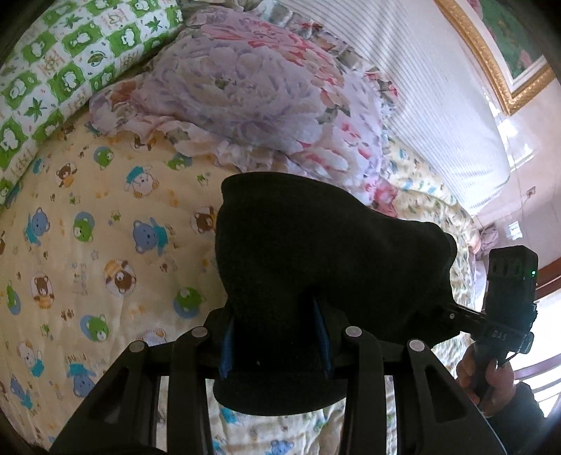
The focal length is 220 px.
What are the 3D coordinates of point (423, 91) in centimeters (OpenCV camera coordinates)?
(30.8, -30.1, 29.5)

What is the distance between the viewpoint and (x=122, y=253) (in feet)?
0.484

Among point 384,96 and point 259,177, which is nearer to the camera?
point 259,177

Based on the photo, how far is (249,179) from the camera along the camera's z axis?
4.84 inches

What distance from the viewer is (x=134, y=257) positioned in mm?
152

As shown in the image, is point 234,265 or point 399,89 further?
point 399,89

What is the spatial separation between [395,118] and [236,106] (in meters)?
0.361

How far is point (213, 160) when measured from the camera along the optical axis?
20.9 centimetres

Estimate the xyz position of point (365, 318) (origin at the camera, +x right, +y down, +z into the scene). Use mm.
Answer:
(60, 56, 129)

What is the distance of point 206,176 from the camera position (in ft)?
0.661

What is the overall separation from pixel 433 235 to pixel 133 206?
27.2cm

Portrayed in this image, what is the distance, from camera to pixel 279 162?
24.3cm

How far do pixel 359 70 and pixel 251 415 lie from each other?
50.2cm

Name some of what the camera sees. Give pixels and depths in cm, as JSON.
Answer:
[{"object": "bedsheet", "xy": [105, 217], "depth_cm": 14.7}]

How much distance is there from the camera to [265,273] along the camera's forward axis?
0.103m

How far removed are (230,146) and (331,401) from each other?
0.248 m

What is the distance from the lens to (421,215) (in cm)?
39.0

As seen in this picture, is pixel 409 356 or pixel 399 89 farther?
pixel 399 89
